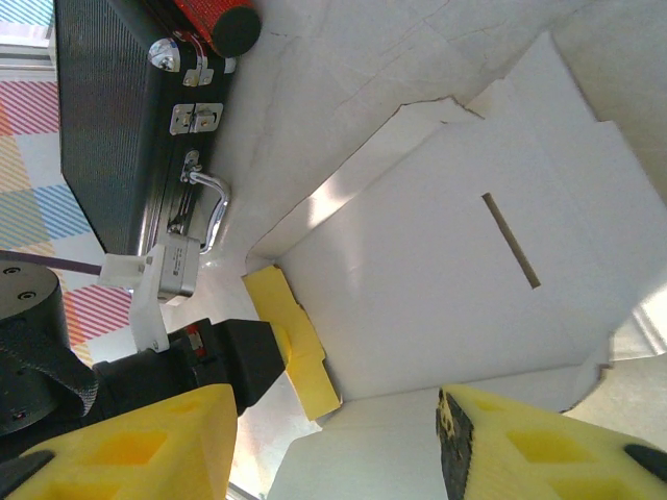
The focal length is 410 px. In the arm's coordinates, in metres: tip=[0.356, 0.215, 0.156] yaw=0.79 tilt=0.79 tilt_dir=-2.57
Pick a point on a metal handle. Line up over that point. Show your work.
Metal handle: pixel (195, 176)
Where the gripper would land: (550, 257)
Offset right in the picture ≈ -0.275 m
Offset up in the picture ≈ 0.019 m
Picture right, in the arm's axes = (cos(yaw), sin(yaw)) = (cos(0.79), sin(0.79)) = (0.704, 0.710)
Picture up, in the arm's axes = (-sin(yaw), cos(yaw)) = (-0.710, 0.704)
Move = offset right * picture right + offset up * picture up = -0.275 * (0.704, 0.710) + 0.019 * (-0.710, 0.704) = (-0.207, -0.182) m
Goal = tip + move = (0.356, 0.215) + (-0.207, -0.182) = (0.149, 0.033) m
Length of the move = sqrt((-0.207)^2 + (-0.182)^2) = 0.276 m
Already lined up (within 0.02 m)? 0.276 >= 0.02, so no
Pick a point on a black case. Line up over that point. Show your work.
Black case: pixel (130, 54)
Where the gripper would land: (550, 257)
Offset right in the picture ≈ -0.270 m
Offset up in the picture ≈ 0.110 m
Picture right, in the arm's axes = (cos(yaw), sin(yaw)) = (cos(0.79), sin(0.79)) = (0.704, 0.710)
Picture up, in the arm's axes = (-sin(yaw), cos(yaw)) = (-0.710, 0.704)
Move = offset right * picture right + offset up * picture up = -0.270 * (0.704, 0.710) + 0.110 * (-0.710, 0.704) = (-0.268, -0.114) m
Goal = tip + move = (0.356, 0.215) + (-0.268, -0.114) = (0.088, 0.101) m
Length of the move = sqrt((-0.268)^2 + (-0.114)^2) = 0.291 m
Already lined up (within 0.02 m)? 0.291 >= 0.02, so no
